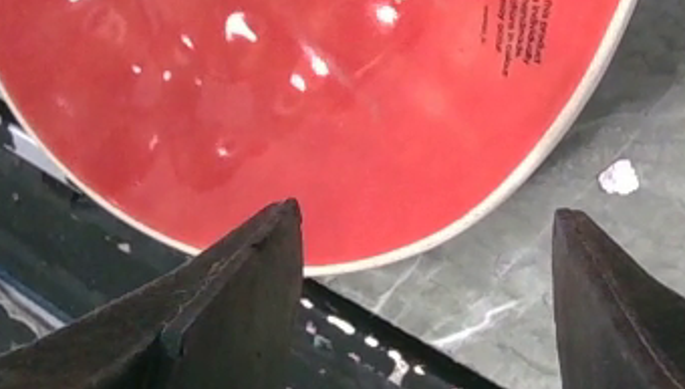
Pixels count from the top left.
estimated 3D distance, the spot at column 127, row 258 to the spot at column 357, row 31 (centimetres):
14.2
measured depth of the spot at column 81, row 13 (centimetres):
26.4
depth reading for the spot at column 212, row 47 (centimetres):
24.5
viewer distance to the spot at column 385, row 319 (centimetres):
27.0
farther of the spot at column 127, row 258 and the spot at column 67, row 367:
spot at column 127, row 258
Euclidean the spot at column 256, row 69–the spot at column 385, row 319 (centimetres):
8.6
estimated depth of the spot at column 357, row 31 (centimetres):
22.0
